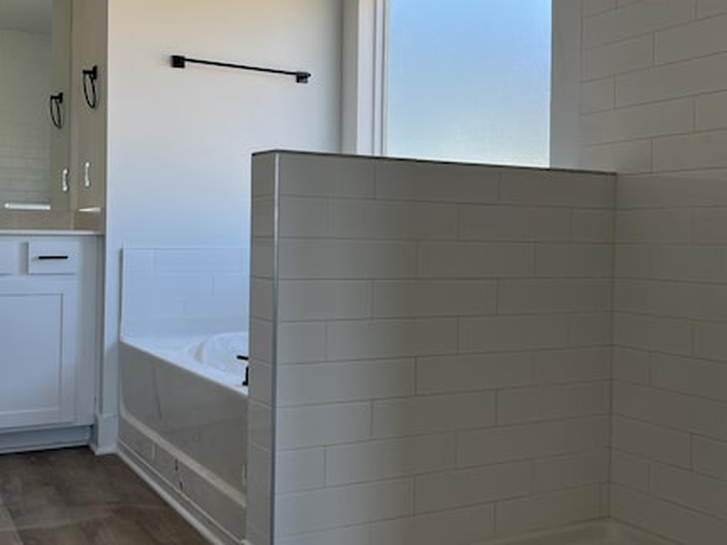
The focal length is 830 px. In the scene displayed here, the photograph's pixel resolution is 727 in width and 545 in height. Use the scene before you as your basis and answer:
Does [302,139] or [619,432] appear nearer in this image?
[619,432]

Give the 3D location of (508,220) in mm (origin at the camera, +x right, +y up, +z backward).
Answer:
(365, 134, -2135)

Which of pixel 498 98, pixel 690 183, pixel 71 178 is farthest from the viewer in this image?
pixel 71 178

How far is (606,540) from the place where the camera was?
227cm

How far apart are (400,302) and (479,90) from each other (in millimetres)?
1426

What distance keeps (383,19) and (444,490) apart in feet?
7.54

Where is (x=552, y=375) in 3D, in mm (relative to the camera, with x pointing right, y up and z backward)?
(486, -264, -2219)

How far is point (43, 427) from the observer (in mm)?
3144

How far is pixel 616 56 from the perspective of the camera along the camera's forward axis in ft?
7.53

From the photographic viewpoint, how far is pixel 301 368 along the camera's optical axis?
6.05 ft

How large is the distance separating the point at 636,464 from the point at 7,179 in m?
2.70

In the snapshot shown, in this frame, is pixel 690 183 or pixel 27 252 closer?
pixel 690 183

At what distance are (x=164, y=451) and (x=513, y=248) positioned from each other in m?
1.35

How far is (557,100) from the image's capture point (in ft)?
8.30

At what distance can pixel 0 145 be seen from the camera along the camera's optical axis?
11.3 feet

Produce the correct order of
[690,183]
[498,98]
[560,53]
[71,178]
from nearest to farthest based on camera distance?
[690,183] < [560,53] < [498,98] < [71,178]

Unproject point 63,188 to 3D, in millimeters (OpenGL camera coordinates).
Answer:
(-1340, 375, -3596)

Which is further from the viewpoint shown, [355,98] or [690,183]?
[355,98]

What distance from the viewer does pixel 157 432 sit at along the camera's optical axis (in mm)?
2829

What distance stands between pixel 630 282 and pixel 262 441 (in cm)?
108

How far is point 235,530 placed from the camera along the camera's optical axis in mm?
2215

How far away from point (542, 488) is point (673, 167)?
878 mm

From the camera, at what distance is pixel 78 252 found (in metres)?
3.16
